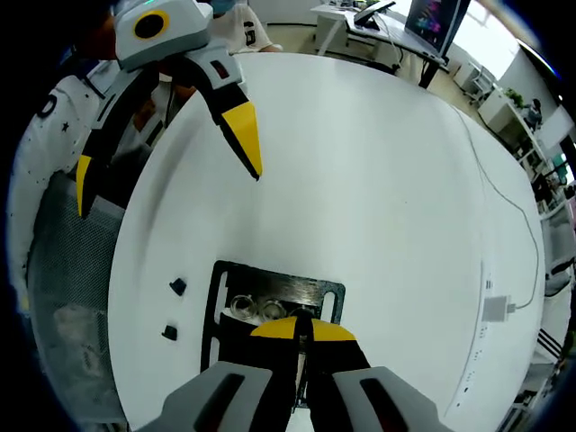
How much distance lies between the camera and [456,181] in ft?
0.770

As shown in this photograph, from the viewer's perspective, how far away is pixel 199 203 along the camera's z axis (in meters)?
0.207

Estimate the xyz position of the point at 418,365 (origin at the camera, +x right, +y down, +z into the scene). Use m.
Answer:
(0.156, 0.176, 0.159)

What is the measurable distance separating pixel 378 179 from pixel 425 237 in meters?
0.097

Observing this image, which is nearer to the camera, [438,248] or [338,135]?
[438,248]

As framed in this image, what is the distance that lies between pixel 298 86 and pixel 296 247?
285 millimetres

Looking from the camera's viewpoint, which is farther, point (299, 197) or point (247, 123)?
point (299, 197)

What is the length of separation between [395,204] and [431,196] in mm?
72

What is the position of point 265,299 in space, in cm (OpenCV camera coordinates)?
(-2.4, 5.5, 14.1)

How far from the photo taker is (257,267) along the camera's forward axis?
190 millimetres

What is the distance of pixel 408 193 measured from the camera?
0.221 meters

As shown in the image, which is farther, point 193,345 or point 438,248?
point 438,248

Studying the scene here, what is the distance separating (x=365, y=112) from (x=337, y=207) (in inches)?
7.43

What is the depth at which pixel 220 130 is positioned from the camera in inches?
9.42

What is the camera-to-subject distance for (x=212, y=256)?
19.1cm

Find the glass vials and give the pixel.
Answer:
(244,307)

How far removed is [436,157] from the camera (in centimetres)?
24.5

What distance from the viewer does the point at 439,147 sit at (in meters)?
0.253
